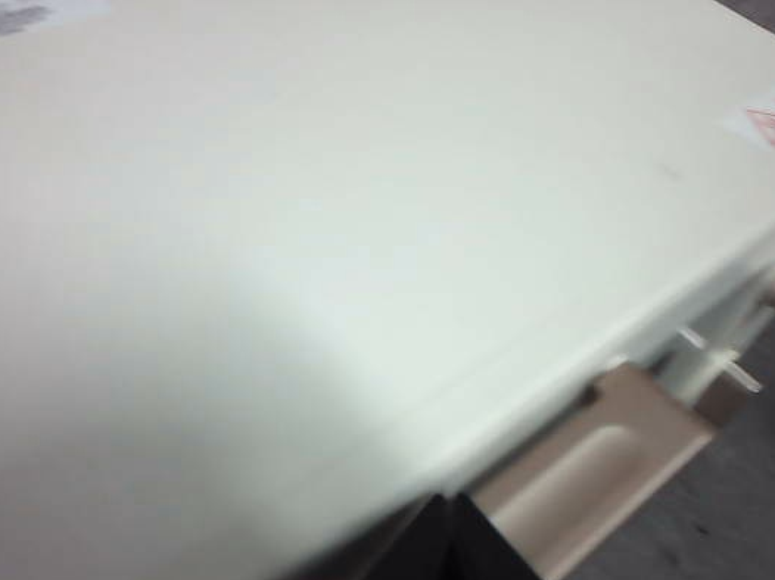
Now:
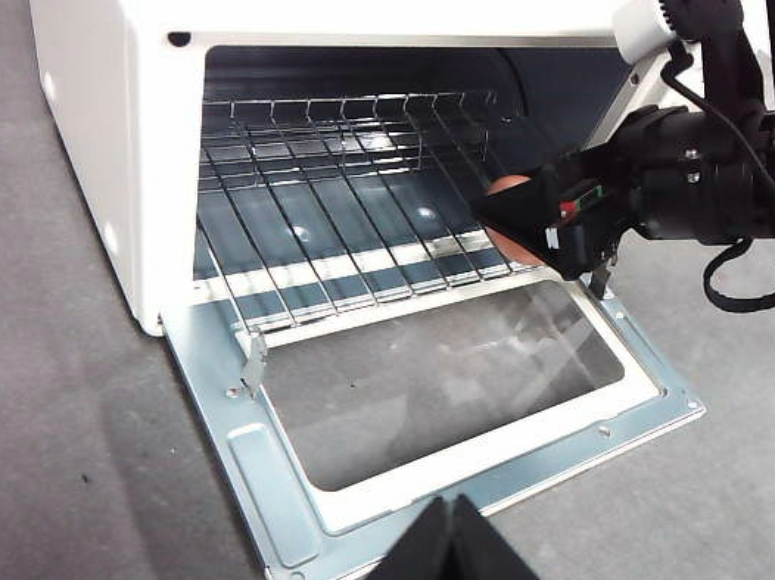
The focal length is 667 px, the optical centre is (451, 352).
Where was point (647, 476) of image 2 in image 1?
out of view
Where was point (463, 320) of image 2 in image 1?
out of view
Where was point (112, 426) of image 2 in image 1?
out of view
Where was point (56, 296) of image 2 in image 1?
out of view
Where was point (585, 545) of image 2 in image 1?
out of view
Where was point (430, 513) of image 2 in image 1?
on the gripper
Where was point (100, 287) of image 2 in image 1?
out of view
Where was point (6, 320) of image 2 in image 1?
out of view
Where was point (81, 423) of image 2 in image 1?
out of view
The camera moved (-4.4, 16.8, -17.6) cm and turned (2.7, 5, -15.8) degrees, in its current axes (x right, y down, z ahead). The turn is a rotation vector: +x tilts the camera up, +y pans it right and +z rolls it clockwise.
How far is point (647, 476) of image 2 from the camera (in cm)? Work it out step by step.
In image 1: out of view, so can't triangulate
Depth by eye ~ 44.1 cm
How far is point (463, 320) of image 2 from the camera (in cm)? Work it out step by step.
In image 1: out of view, so can't triangulate
Depth by eye ~ 46.6 cm
